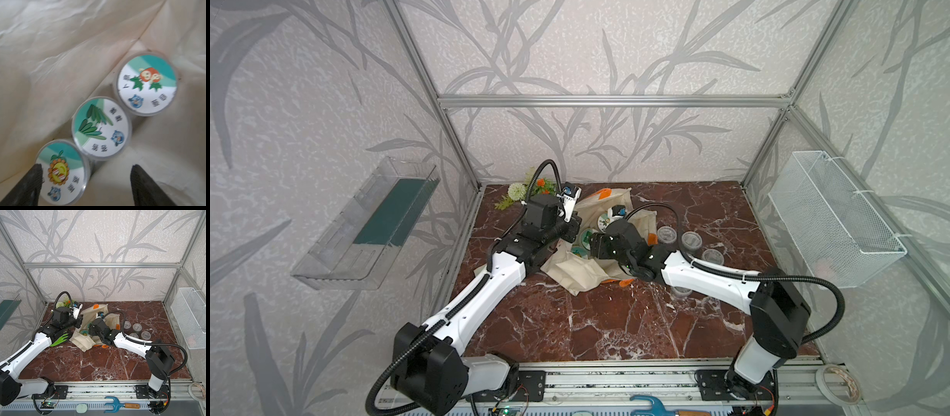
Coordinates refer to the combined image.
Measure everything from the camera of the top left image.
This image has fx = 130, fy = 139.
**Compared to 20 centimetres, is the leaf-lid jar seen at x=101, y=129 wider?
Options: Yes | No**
No

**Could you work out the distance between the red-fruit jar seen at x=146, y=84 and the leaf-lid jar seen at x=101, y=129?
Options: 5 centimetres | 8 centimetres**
8 centimetres

